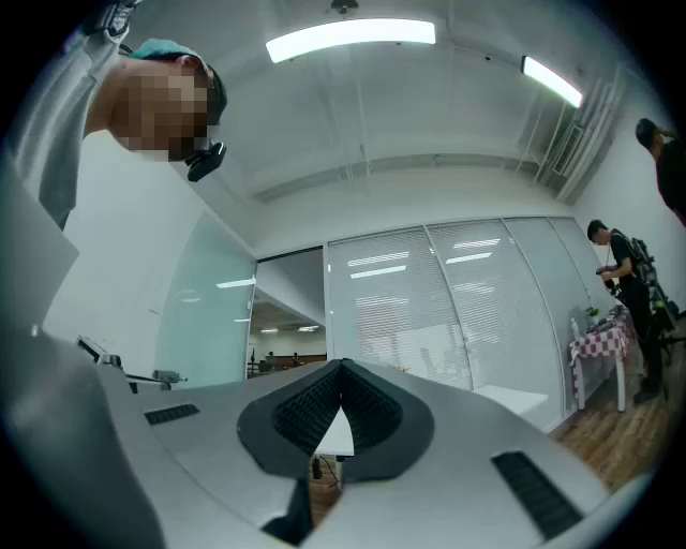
real distance the spot at pixel (419, 324) to the spot at pixel (317, 241) (m):
1.31
real distance the spot at pixel (461, 223) to the spot at pixel (353, 249) (m):
1.26
real distance the spot at pixel (378, 252) to the spot at pixel (274, 174) (m):
1.76
depth reading for the spot at pixel (202, 206) (m):
1.11
distance from camera to the spot at pixel (461, 223) (m):
1.52
distance from camera to the spot at pixel (317, 241) (m):
1.77
